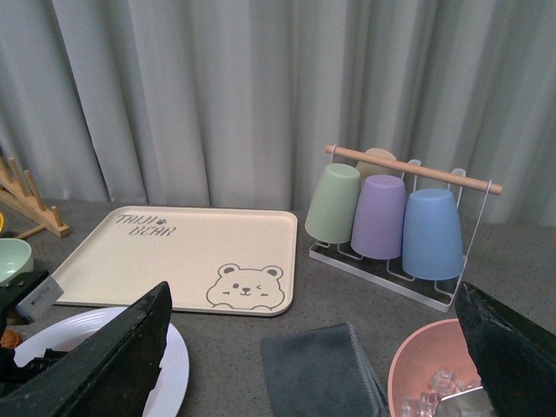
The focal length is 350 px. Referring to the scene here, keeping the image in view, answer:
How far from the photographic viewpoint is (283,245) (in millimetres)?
632

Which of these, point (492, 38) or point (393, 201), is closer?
point (393, 201)

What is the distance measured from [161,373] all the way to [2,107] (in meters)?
0.644

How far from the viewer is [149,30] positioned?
56.1cm

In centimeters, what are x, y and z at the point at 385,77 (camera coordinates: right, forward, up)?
(19.3, 62.3, 24.4)

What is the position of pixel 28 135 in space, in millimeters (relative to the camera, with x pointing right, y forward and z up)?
(-511, 699, 158)

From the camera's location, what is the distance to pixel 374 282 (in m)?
0.543

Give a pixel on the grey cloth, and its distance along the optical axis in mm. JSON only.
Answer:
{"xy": [317, 368], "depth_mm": 400}

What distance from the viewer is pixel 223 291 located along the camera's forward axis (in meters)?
0.526

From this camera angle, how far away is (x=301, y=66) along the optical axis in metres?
0.620

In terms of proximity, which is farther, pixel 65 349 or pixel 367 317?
pixel 367 317

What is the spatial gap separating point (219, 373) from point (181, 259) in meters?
0.240

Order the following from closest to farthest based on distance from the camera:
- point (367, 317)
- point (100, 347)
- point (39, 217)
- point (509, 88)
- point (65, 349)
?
point (100, 347) < point (65, 349) < point (367, 317) < point (509, 88) < point (39, 217)

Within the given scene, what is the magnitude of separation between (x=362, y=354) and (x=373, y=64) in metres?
0.496

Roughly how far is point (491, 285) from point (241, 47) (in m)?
0.557

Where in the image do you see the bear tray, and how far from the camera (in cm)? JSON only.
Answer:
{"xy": [188, 251], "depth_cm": 61.6}

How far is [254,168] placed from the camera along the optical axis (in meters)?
0.698

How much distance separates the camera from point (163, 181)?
0.731 metres

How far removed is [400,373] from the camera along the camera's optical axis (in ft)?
1.038
